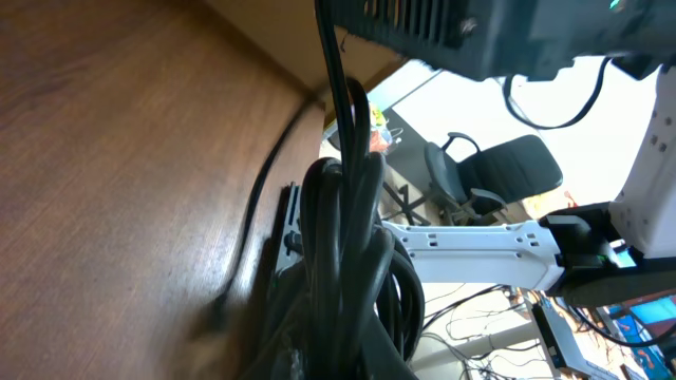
- measured depth of the surface at (554,200): 2520 millimetres
- the surface at (271,152) vs the surface at (570,235) closest: the surface at (570,235)
- closer one (the surface at (406,219), the surface at (156,342)): the surface at (156,342)
